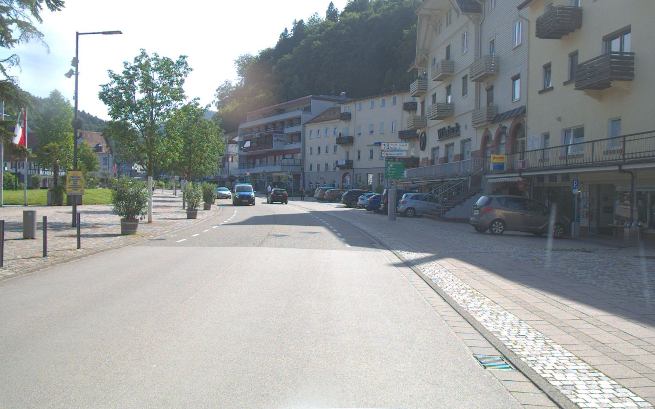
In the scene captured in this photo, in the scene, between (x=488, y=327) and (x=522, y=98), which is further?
(x=522, y=98)

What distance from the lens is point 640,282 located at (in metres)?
10.1

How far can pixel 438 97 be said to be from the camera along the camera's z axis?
165 ft

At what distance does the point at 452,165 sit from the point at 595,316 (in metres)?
32.6

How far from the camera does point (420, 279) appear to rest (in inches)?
424

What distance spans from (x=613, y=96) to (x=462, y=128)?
19606mm

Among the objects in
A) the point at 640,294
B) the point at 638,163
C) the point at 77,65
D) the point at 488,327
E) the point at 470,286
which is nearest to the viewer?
the point at 488,327

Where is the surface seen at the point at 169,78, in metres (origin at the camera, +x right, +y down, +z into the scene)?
(-6.73, -5.11, 23.91)

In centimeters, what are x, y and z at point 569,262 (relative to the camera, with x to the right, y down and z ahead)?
(555, 128, 1283)

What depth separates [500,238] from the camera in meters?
20.0

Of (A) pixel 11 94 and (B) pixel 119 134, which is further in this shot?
(B) pixel 119 134

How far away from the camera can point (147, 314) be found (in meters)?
7.04

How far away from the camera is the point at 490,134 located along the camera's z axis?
127 feet

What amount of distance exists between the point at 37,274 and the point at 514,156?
2460cm

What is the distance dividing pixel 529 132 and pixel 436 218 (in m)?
7.29

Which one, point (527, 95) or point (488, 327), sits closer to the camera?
point (488, 327)

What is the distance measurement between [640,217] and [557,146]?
450 centimetres

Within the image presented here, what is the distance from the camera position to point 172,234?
792 inches

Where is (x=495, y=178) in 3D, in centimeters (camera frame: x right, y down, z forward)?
(956, -144, 3184)

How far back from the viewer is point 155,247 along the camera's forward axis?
15495 mm

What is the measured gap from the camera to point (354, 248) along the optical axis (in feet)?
52.6

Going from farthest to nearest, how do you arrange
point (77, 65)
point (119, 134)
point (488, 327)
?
1. point (119, 134)
2. point (77, 65)
3. point (488, 327)

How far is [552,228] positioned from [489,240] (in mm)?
5358
